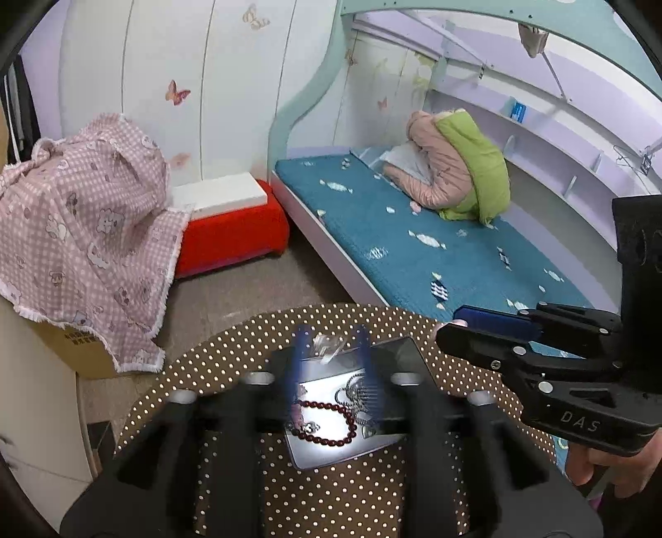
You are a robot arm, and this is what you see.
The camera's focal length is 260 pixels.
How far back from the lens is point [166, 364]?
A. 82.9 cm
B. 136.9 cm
A
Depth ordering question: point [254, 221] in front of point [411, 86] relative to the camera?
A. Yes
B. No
A
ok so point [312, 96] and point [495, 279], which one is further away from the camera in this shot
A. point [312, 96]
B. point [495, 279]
A
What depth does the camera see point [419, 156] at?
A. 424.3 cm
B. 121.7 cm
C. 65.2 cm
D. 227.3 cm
B
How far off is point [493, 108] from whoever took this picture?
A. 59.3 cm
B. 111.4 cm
B
